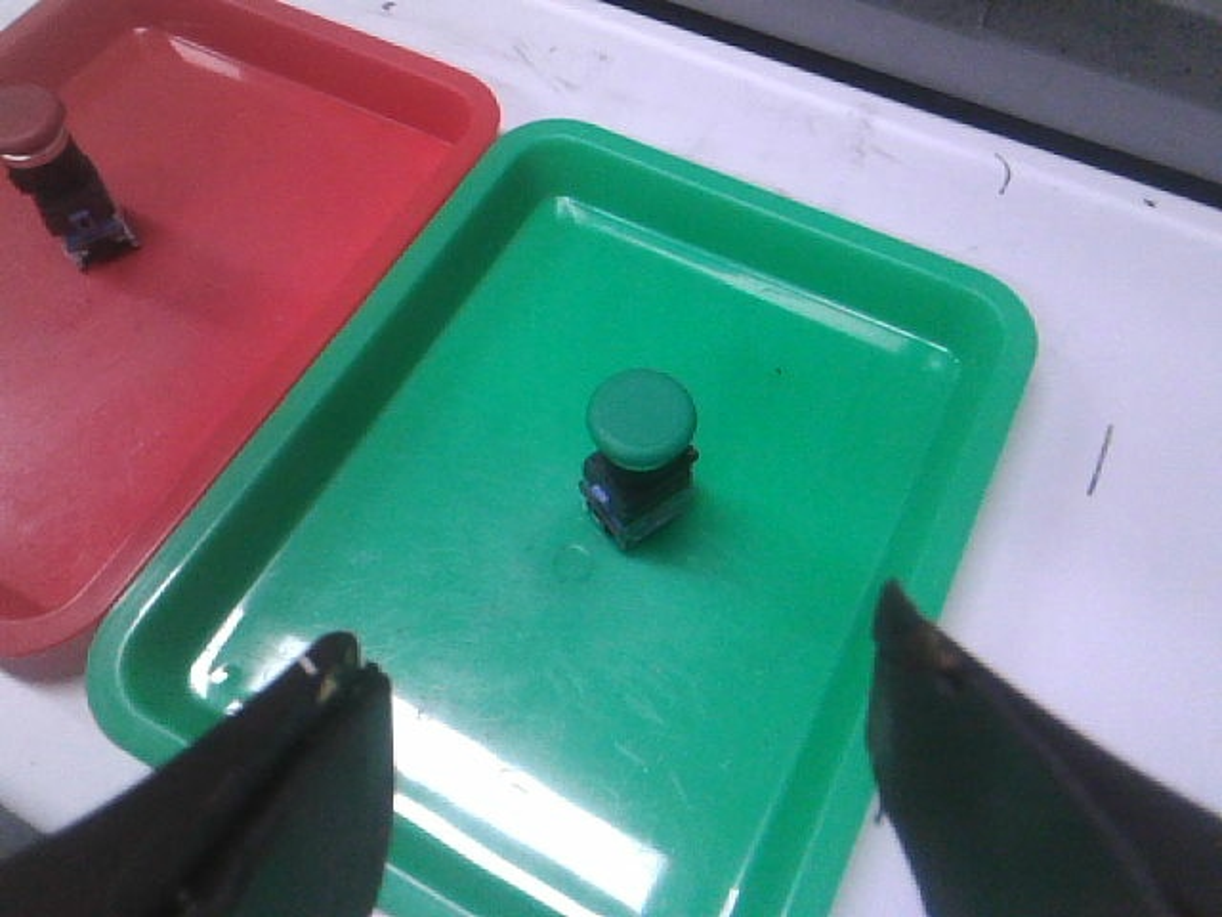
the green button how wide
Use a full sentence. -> Side to side, the width of the green button is about 36 mm.
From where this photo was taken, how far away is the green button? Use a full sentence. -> The photo places the green button at a depth of 315 mm.
